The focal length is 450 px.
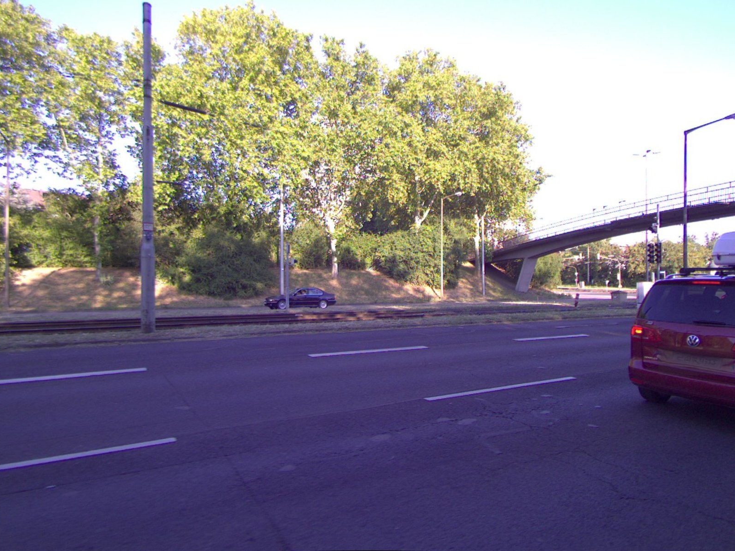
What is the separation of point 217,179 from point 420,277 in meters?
22.1

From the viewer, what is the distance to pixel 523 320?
590 inches

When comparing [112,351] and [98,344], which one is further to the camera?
[98,344]

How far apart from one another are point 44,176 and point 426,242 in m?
34.3

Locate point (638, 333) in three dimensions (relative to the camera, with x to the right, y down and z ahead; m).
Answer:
(3.26, 0.66, 5.41)

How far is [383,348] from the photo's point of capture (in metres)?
8.86

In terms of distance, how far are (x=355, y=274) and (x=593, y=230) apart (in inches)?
895

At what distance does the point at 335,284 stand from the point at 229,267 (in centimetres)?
981

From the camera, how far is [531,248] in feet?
168

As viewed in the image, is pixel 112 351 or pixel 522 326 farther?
pixel 522 326

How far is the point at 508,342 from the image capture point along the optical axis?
9.92 meters

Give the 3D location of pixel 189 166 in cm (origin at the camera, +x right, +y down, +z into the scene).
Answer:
(-1694, -999, 4329)

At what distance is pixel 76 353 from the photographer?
7762 millimetres

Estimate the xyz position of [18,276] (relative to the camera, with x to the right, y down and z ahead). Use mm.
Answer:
(-24075, 53, 31502)

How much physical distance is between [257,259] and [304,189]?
15.1 metres

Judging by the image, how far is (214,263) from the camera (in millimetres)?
36159

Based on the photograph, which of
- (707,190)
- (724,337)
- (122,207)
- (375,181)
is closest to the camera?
(724,337)

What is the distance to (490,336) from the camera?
36.4 ft

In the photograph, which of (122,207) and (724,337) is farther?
(122,207)

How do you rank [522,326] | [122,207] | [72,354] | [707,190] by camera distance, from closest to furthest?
1. [72,354]
2. [522,326]
3. [707,190]
4. [122,207]

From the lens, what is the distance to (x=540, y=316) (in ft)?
54.0

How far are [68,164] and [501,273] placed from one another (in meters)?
47.9

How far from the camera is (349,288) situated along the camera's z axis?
42.1 metres
